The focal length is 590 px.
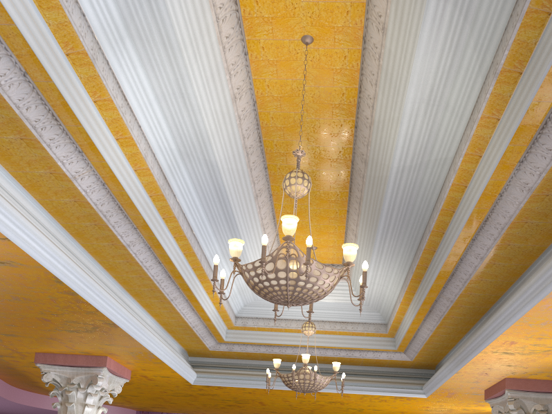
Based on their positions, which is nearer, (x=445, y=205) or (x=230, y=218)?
(x=445, y=205)

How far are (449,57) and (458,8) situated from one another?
15.6 inches

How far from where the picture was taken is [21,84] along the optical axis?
3882mm

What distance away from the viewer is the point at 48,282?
526 cm

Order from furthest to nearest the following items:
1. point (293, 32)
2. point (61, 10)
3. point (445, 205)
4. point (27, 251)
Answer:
point (445, 205), point (293, 32), point (27, 251), point (61, 10)

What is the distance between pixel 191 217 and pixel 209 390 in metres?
4.98

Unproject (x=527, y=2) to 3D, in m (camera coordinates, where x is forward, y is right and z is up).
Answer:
(3.39, 1.27, 0.99)

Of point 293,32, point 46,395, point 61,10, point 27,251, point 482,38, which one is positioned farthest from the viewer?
point 46,395

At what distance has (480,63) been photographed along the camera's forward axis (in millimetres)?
4109

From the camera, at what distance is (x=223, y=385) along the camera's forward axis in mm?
9777

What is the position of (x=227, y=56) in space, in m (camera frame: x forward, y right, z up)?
(4.96, -0.36, 1.07)

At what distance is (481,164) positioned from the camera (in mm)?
4635

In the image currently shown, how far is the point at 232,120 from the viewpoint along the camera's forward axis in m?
5.53

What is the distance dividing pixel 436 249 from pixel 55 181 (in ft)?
11.8

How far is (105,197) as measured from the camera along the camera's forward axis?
5123 millimetres

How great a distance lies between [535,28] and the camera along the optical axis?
3.50 m

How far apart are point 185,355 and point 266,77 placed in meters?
6.11

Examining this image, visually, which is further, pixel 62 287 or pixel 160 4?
pixel 62 287

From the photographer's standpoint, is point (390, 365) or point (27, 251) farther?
point (390, 365)

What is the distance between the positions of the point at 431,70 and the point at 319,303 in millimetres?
5325

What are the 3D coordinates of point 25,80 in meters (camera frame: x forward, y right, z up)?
(3.88, -1.48, 0.70)

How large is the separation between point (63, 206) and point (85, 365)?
370 centimetres

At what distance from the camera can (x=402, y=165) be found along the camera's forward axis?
548cm
